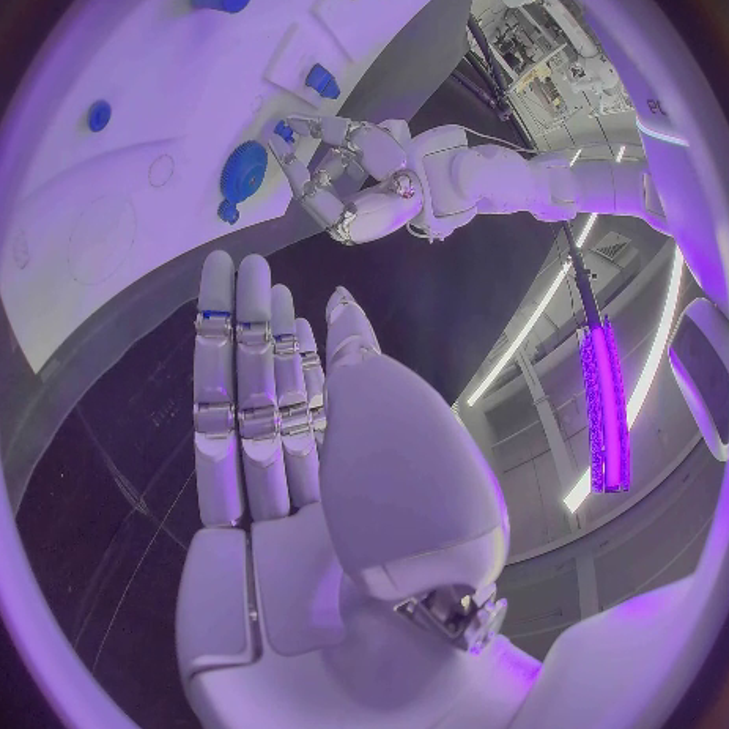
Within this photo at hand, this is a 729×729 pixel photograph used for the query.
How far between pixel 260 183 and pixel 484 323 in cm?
127.4

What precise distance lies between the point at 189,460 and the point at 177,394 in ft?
0.597

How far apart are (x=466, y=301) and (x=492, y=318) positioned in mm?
198

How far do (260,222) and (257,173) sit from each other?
0.424 ft

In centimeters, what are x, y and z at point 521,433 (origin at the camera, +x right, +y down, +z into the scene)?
(189.0, 65.6, 208.1)

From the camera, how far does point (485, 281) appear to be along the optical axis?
1049mm

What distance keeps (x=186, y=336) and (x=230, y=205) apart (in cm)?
67.9

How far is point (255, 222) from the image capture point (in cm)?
27.9

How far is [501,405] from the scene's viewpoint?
2.576 meters

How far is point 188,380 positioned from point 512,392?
125.61 inches

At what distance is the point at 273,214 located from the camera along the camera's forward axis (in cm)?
31.1

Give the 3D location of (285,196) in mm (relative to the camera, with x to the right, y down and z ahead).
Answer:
(-132, -230, 302)

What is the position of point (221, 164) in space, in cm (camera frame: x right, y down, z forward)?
(-14.2, -16.1, 14.6)

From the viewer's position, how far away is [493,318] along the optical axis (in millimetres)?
1133

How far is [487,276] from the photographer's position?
1036 millimetres

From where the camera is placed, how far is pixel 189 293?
0.235 meters

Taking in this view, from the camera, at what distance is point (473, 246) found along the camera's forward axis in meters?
0.978

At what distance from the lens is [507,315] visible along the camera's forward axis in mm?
1111
